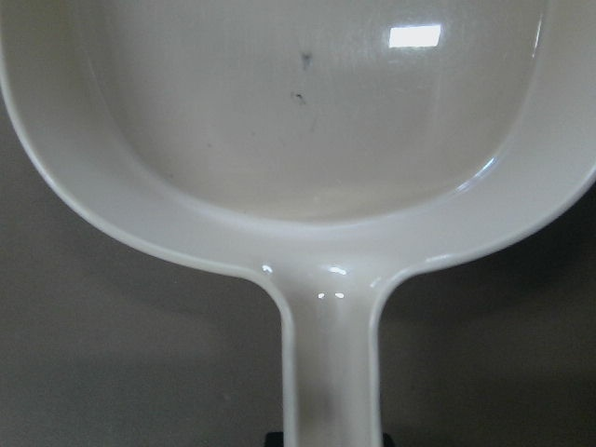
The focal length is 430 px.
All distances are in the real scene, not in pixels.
Question: What distance is there between the spot at pixel (329, 120) and the spot at pixel (334, 66)? Tell me briefly.
Answer: About 0.9 in, straight-line.

Question: In this picture, how far from the camera is the spot at pixel (329, 120)? Tell me briefly.
Answer: About 7.6 in from the camera.

Question: distance from the spot at pixel (235, 121) to the spot at pixel (298, 60)? Answer in a sentence.
Answer: That's roughly 1.5 in.

